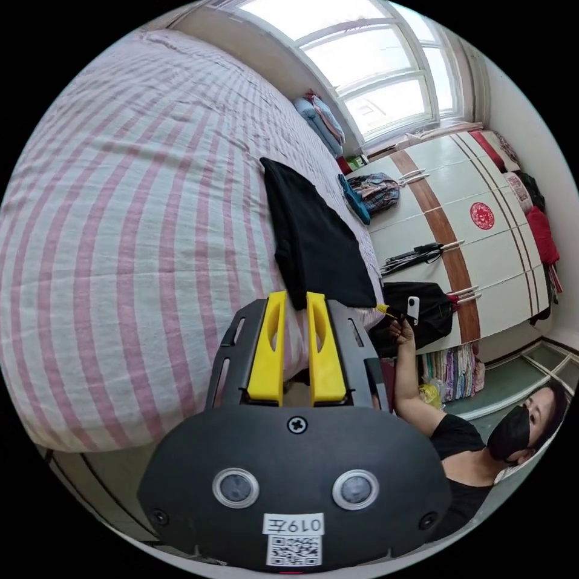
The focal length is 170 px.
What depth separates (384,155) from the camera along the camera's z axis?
2.193 metres

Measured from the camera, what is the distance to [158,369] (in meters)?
0.127

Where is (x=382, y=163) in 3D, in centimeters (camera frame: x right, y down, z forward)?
(152.1, -207.4, 209.4)

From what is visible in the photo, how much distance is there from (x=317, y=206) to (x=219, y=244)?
1.463 ft

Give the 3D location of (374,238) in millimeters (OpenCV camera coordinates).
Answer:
(1213, -734, 2207)

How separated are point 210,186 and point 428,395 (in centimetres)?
260.2

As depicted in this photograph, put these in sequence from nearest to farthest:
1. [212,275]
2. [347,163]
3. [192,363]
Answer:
1. [192,363]
2. [212,275]
3. [347,163]

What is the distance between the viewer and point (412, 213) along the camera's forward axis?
1.848 metres

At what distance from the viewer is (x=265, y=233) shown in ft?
1.073

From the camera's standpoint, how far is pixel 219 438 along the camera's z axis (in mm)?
40

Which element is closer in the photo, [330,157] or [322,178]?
[322,178]

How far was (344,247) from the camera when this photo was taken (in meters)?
0.678

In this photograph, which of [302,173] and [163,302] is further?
[302,173]

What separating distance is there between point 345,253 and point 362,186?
6.798 ft

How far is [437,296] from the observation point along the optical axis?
155.9 centimetres

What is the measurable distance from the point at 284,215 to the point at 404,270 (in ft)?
7.195

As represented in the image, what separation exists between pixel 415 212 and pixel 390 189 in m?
0.464

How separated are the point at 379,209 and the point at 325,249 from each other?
214.9 centimetres

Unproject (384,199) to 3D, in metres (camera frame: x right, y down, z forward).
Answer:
(1.297, -1.232, 1.935)

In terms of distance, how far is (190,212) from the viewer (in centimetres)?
19.9

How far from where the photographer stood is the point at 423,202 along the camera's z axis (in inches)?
68.77

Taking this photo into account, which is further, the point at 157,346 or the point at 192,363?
the point at 192,363

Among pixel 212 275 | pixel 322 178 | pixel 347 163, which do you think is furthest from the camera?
pixel 347 163
